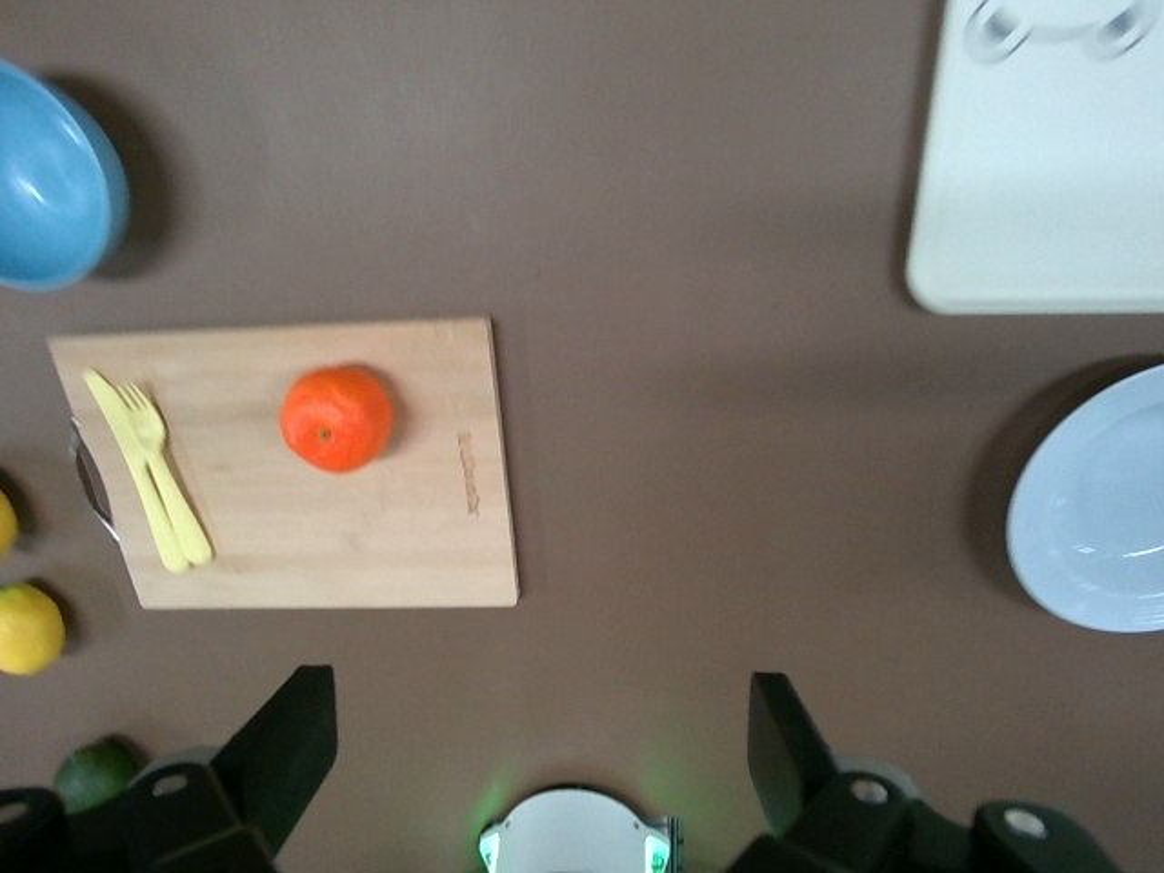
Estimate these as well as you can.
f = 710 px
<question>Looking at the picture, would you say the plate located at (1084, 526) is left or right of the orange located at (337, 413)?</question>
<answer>right</answer>
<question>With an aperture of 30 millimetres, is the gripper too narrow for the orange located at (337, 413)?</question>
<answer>yes</answer>
